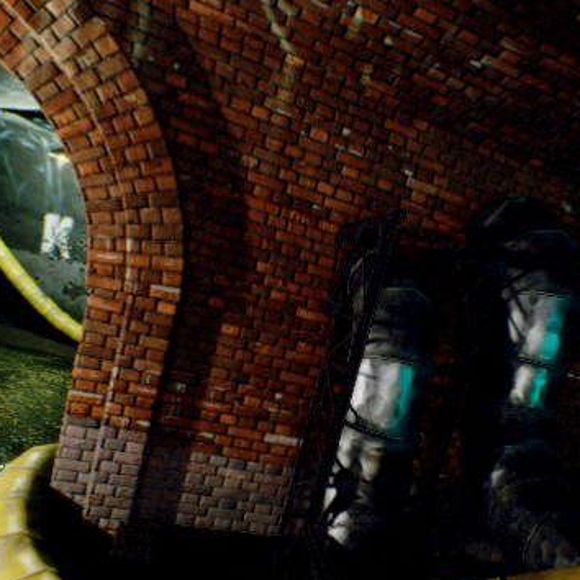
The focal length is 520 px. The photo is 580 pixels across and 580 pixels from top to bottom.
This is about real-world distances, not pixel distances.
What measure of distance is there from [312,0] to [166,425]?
316 cm

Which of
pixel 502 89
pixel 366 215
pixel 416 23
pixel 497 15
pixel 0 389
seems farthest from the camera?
pixel 0 389

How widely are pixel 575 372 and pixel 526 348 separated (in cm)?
193

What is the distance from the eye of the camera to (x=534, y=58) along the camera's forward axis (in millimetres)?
3508

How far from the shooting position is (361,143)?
175 inches

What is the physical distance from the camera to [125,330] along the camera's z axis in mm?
4114

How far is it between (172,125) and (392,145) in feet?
5.56

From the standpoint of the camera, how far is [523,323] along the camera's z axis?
3460 millimetres

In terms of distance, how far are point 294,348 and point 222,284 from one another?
0.77 meters

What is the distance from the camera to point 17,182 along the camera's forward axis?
523 inches

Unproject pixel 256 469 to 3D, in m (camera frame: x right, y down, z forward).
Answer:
(-0.28, 1.56, 4.40)

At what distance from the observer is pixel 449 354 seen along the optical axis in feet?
15.2

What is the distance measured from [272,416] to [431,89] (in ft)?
9.33

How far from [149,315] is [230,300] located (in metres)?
0.61

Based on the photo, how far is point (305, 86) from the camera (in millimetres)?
4359

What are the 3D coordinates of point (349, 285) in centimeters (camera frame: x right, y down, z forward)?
(47, -1, 404)

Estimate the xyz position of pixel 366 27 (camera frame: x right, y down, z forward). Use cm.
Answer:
(53, -167, 373)

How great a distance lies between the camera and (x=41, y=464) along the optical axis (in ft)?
14.6

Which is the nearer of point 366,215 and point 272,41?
point 272,41

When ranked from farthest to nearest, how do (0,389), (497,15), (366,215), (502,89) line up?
(0,389) → (366,215) → (502,89) → (497,15)

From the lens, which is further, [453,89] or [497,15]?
[453,89]

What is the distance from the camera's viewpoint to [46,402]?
9777mm

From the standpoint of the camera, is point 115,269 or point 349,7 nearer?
point 349,7
